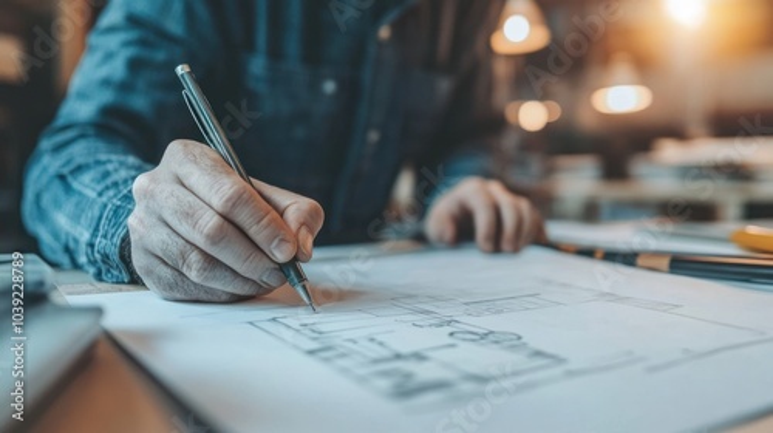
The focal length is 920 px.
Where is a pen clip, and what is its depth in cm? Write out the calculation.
Pixel: (198, 119)
Edge pixels: (183, 90), (214, 147)
Span in the image = sqrt((214 - 183)^2 + (147 - 90)^2) = 65 px
True span ≈ 3.3 cm
Distance from the camera = focal length * true span / span in the image = 920 * 3.3 / 65 = 46.7 cm
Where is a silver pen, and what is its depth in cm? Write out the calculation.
Pixel: (234, 161)
Edge pixels: (178, 68), (314, 310)
Span in the image = sqrt((314 - 178)^2 + (310 - 68)^2) = 278 px
True span ≈ 14.0 cm
Distance from the camera = focal length * true span / span in the image = 920 * 14.0 / 278 = 46.3 cm
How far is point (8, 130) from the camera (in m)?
0.631
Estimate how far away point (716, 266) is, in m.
0.540
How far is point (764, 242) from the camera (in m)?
0.617
